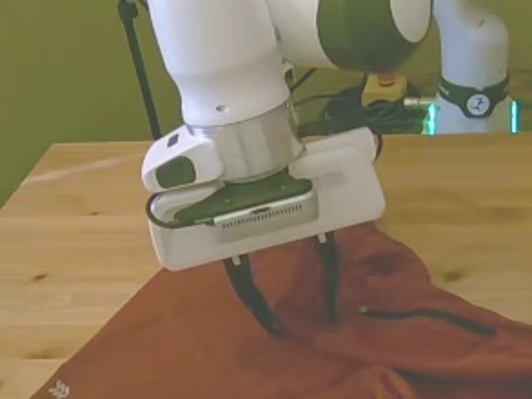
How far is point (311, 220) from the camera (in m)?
0.604
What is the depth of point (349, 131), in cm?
59.1
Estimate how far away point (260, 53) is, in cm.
52.4
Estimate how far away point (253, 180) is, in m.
0.570
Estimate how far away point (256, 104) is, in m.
0.533
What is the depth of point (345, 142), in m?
0.583
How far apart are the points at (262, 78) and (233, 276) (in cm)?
18.8
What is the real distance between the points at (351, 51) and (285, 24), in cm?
6.4
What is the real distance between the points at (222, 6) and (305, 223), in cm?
19.8
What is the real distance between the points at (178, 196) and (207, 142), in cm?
5.7
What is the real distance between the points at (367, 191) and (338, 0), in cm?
16.7
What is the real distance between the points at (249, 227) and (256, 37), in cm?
16.6
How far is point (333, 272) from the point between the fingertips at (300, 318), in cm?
6.3
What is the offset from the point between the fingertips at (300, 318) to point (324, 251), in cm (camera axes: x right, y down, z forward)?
2.5, -6.7, -3.9
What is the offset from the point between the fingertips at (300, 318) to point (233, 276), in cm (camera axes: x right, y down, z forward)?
-5.5, -4.5, -4.3
